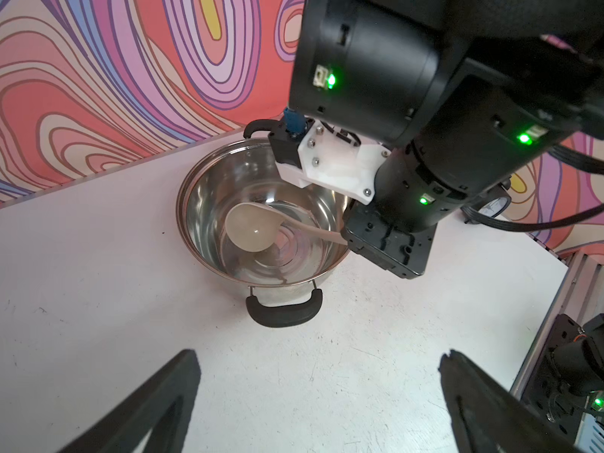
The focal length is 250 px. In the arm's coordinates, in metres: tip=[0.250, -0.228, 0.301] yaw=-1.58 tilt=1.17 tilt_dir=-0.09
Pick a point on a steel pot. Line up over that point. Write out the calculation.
Steel pot: at (280, 274)
Where the gripper would land: (283, 421)
Gap right in the picture: about -0.022 m
Gap up in the picture: about 0.187 m
Picture right, in the arm's axes = (cos(yaw), sin(yaw)) = (cos(-1.58), sin(-1.58)) = (-0.009, -1.000)
Picture up, in the arm's axes = (-sin(yaw), cos(yaw)) = (1.000, -0.009)
Move = gap right * picture right + gap up * picture up = -0.022 * (-0.009, -1.000) + 0.187 * (1.000, -0.009) = (0.187, 0.020) m
Goal = tip + move = (0.250, -0.228) + (0.187, 0.020) = (0.437, -0.208) m
Length of the move = sqrt(0.187^2 + 0.020^2) = 0.188 m
Lined up already (within 0.02 m)? 0.188 >= 0.02, so no
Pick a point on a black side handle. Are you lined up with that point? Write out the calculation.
Black side handle: at (285, 315)
Where the gripper would land: (283, 421)
Gap right in the picture: about -0.011 m
Gap up in the picture: about 0.080 m
Picture right, in the arm's axes = (cos(yaw), sin(yaw)) = (cos(-1.58), sin(-1.58)) = (-0.009, -1.000)
Picture up, in the arm's axes = (-sin(yaw), cos(yaw)) = (1.000, -0.009)
Move = gap right * picture right + gap up * picture up = -0.011 * (-0.009, -1.000) + 0.080 * (1.000, -0.009) = (0.080, 0.010) m
Goal = tip + move = (0.250, -0.228) + (0.080, 0.010) = (0.330, -0.218) m
Length of the move = sqrt(0.080^2 + 0.010^2) = 0.081 m
Lined up (within 0.02 m)? 0.081 >= 0.02, so no
